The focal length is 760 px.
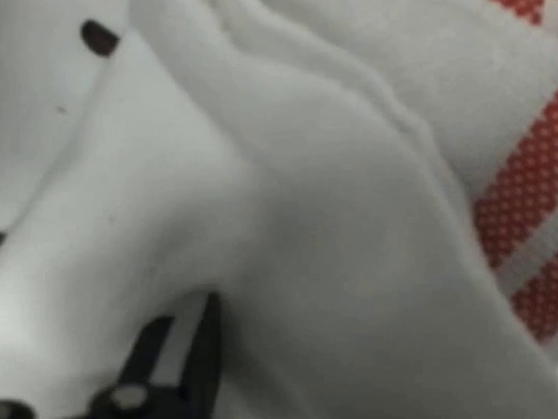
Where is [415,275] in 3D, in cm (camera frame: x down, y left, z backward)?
(1.1, -2.4, -13.2)

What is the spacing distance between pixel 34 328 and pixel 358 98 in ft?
0.233

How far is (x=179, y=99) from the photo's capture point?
13.4 centimetres

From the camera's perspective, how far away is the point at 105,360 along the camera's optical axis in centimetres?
14.2

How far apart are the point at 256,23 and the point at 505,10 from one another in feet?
0.139

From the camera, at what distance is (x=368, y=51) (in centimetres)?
13.1

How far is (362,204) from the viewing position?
131 millimetres

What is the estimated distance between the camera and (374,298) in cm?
13.5

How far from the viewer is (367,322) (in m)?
0.136

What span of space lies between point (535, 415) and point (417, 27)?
7.2cm

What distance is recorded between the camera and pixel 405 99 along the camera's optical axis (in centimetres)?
13.2

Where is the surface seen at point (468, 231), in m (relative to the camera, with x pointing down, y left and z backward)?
(0.004, -0.033, -0.132)

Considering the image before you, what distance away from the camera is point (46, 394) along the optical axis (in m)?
0.140

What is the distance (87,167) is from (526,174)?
7.8 cm

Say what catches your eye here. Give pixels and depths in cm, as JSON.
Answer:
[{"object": "white cloth", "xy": [337, 196], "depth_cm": 13.2}]

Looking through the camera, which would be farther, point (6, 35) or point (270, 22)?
point (6, 35)
